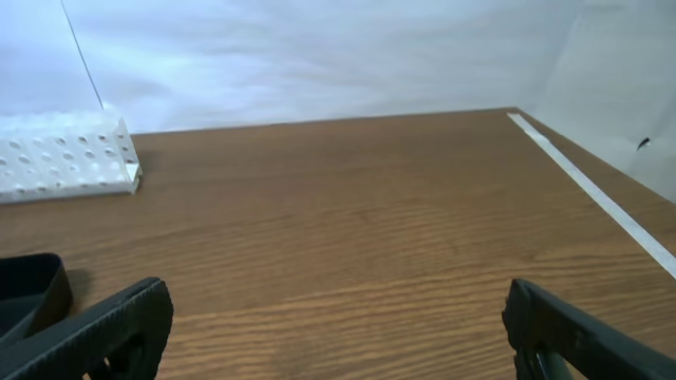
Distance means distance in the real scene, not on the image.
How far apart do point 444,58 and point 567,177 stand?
29.9cm

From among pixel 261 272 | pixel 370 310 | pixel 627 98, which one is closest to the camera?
pixel 370 310

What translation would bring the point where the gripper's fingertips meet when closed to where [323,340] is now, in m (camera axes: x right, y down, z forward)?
(-0.013, 0.095, 0.194)

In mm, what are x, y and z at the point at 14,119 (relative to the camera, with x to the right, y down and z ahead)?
(-371, -85, 391)

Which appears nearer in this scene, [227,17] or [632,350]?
[632,350]

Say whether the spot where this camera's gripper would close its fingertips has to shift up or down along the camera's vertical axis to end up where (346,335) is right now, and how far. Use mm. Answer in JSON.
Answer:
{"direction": "down", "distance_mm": 93}

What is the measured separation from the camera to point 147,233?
38.5cm

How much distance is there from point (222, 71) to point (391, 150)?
0.302 metres

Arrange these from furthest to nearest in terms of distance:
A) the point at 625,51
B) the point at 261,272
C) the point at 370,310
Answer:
1. the point at 625,51
2. the point at 261,272
3. the point at 370,310

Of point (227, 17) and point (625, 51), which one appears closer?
point (227, 17)

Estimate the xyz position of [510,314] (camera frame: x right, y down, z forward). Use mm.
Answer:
(47, 33, 94)

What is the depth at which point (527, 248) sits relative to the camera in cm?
39.2

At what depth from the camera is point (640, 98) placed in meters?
0.787

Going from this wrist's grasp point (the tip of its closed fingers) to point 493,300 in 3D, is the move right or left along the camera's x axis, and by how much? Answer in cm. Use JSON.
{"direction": "right", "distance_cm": 15.0}

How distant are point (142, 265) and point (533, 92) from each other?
78.5 cm

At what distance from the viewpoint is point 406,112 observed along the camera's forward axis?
0.686 metres

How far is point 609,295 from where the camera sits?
342 mm

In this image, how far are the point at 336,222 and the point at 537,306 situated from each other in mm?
339

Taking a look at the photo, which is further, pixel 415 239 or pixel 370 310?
pixel 415 239

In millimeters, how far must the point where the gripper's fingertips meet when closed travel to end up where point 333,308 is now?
233

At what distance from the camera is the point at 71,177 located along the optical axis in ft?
1.353

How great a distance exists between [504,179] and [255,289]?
15.26 inches

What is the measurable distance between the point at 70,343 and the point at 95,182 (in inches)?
17.22

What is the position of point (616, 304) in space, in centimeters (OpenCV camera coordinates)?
(27.1, 10.8, 33.3)

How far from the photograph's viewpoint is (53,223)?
0.393 meters

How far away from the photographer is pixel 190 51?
0.525 meters

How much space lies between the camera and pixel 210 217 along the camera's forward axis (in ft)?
1.356
